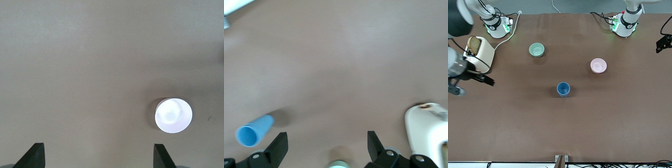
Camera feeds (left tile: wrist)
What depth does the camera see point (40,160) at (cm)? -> About 14.5 cm from the camera.
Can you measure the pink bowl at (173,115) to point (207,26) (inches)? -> About 11.9 in, straight-line.
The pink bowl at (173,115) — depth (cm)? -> About 63.0 cm.
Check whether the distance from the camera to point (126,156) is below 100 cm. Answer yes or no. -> yes
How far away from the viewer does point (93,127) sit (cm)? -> Estimated at 64.8 cm.
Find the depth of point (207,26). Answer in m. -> Its depth is about 0.570 m.
